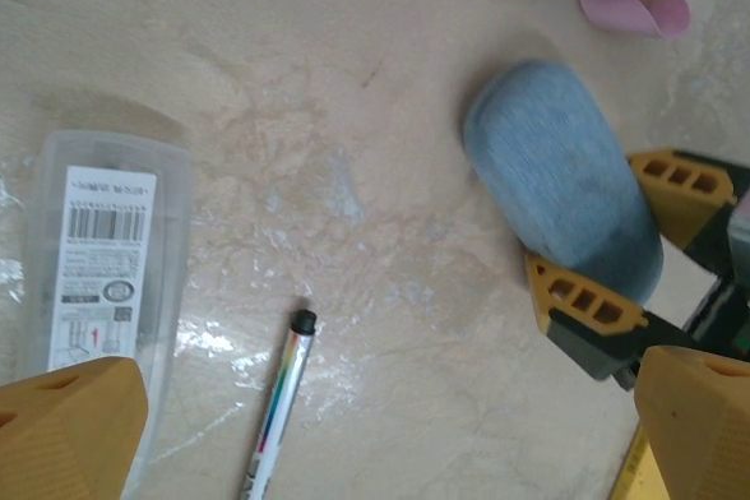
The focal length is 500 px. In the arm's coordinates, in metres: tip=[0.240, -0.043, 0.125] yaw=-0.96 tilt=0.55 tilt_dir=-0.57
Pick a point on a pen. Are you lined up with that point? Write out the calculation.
Pen: pixel (281, 410)
Where the gripper would land: (243, 219)
Gap right in the picture ≈ 0.008 m
Gap up in the picture ≈ -0.083 m
Picture right, in the arm's axes = (cos(yaw), sin(yaw)) = (cos(-0.96), sin(-0.96)) = (0.574, -0.819)
Picture up, in the arm's axes = (-sin(yaw), cos(yaw)) = (0.819, 0.574)
Move = gap right · picture right + gap up · picture up = 0.008 · (0.574, -0.819) + (-0.083) · (0.819, 0.574) = (-0.063, -0.054) m
Target = tip + move = (0.240, -0.043) + (-0.063, -0.054) = (0.177, -0.097) m
Length of the move = √((-0.063)² + (-0.054)²) = 0.083 m
Lined up (within 0.02 m)? 0.083 ≥ 0.02, so no
